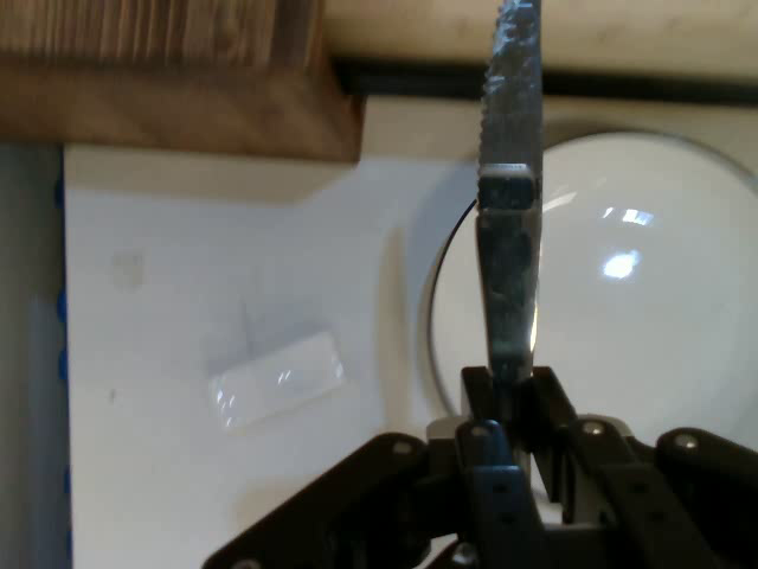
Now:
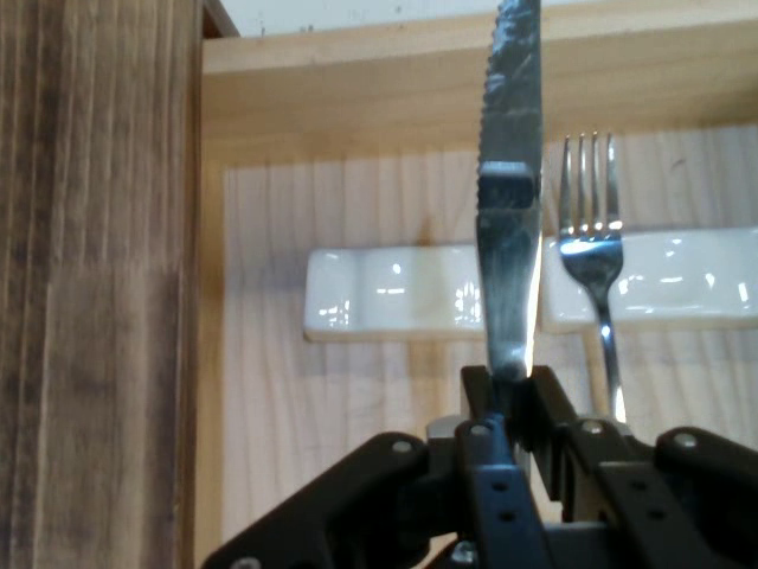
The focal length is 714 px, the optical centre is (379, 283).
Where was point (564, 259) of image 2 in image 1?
out of view
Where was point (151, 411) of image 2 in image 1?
out of view
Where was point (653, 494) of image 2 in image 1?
on the gripper
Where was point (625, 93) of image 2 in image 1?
out of view
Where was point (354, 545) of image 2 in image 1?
on the gripper
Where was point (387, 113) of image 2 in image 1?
out of view
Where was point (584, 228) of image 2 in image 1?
out of view
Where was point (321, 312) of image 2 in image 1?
out of view
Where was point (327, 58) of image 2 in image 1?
out of view
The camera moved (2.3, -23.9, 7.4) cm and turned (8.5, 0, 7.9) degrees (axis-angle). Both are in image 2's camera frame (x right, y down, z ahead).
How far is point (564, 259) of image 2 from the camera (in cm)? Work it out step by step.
Same point in image 1: out of view, so can't triangulate
Estimated depth: about 31.9 cm
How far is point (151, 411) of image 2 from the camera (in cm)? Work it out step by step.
Same point in image 1: out of view, so can't triangulate
Estimated depth: about 24.0 cm
